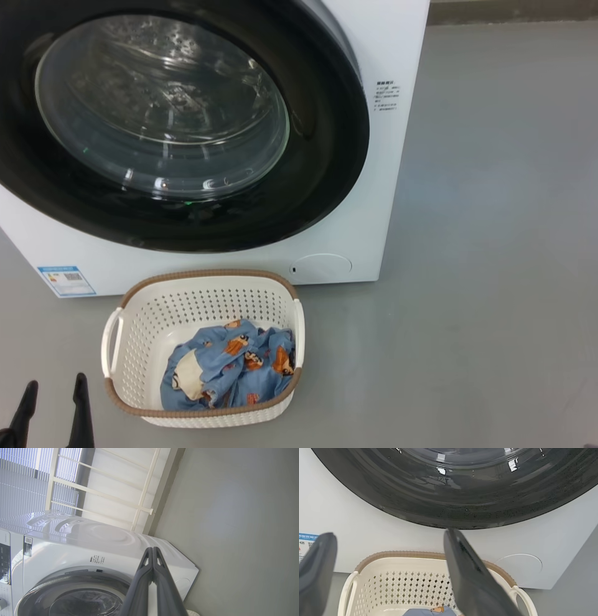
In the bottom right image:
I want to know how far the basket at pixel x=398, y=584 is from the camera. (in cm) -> 52.9
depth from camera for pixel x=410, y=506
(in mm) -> 409
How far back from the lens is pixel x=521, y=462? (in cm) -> 39.3
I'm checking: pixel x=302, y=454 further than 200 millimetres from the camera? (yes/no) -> yes
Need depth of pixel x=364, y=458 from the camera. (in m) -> 0.349
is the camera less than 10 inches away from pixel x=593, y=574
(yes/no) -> no
